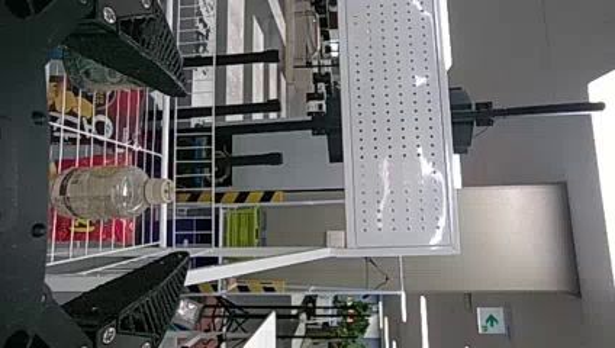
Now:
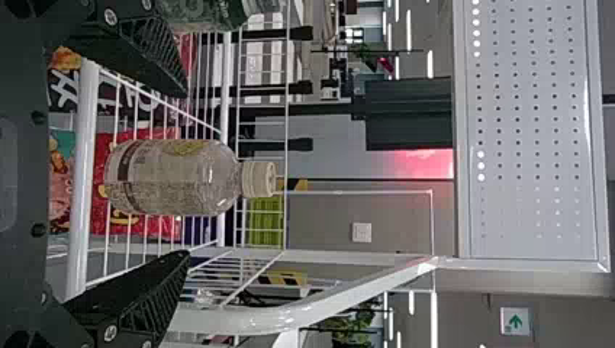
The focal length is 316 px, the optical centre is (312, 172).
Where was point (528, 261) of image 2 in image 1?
[399, 248]
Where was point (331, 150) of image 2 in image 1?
[304, 162]
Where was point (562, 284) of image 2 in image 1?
[522, 281]
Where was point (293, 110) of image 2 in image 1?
[259, 128]
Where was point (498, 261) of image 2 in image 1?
[376, 249]
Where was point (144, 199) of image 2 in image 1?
[78, 207]
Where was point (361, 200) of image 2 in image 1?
[334, 209]
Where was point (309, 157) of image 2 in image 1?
[282, 170]
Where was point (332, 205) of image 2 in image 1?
[307, 214]
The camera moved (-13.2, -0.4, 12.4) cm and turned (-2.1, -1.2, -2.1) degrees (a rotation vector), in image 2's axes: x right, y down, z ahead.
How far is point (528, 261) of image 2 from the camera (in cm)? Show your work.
Same point in image 1: (399, 248)
Lens distortion: small
With the camera's turn undone = (399, 248) rotated by (2.1, 1.2, 2.1) degrees = (403, 239)
Disparity in x = 403 - 528 = -125 px
Pixels from centre = 403 - 312 = 91 px
Depth = (focal length * move right - pixels from centre * move ahead) / disparity = (316 * (-13.2) - 91 * 12.4) / (-125) = (-4171.2 - 1128.4) / (-125) = -5299.6 / (-125) = 42.4 cm
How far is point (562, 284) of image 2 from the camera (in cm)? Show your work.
Same point in image 1: (522, 281)
Lens distortion: small
With the camera's turn undone = (522, 281) rotated by (2.1, 1.2, 2.1) degrees = (525, 277)
Disparity in x = 525 - 562 = -37 px
Pixels from centre = 525 - 312 = 213 px
Depth = (focal length * move right - pixels from centre * move ahead) / disparity = (316 * (-13.2) - 213 * 12.4) / (-37) = (-4171.2 - 2641.2) / (-37) = -6812.4 / (-37) = 184.1 cm
